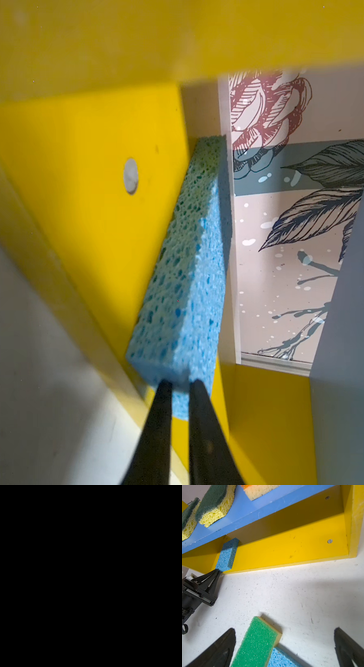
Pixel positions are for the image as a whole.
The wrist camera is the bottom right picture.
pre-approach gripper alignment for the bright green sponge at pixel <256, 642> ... Left by 5.4 cm, down by 11.4 cm.
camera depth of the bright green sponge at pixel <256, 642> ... 20.0 cm.
